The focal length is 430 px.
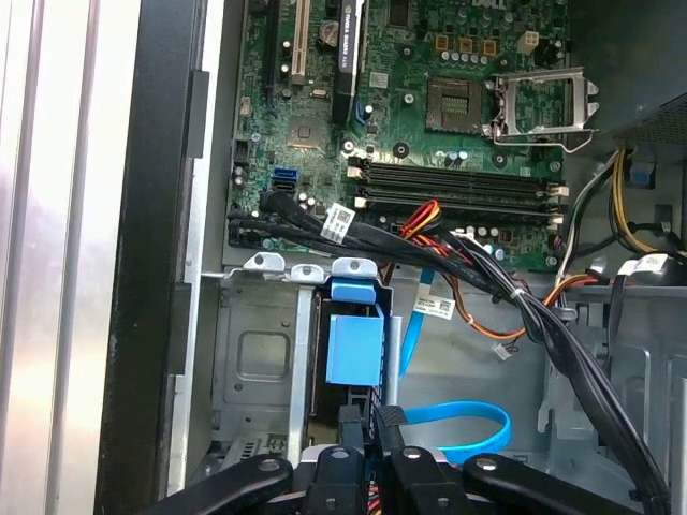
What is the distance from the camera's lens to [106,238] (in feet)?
1.026

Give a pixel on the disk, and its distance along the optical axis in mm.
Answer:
(354,348), 163 mm

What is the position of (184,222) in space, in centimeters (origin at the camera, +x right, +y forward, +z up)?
(-5.5, 14.9, 1.4)

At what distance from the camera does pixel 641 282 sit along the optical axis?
0.774ft

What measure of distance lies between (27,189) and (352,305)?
0.933ft

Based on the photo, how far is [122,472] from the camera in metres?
0.138

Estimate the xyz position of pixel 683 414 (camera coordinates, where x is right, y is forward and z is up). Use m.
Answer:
(0.137, 0.169, -0.061)

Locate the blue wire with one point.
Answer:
(498, 414)

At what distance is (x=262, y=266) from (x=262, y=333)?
6.40 inches

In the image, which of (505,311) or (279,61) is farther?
(505,311)

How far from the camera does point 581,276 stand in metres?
0.293

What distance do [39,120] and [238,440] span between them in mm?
277

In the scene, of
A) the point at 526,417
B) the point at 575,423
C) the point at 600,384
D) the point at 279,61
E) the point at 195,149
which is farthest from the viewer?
the point at 526,417

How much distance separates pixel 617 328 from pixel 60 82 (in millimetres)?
414

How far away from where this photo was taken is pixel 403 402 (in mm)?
320

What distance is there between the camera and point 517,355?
0.327 meters

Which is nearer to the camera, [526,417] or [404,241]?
[404,241]

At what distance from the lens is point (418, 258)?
24.1cm

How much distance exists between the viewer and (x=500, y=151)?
0.317 m
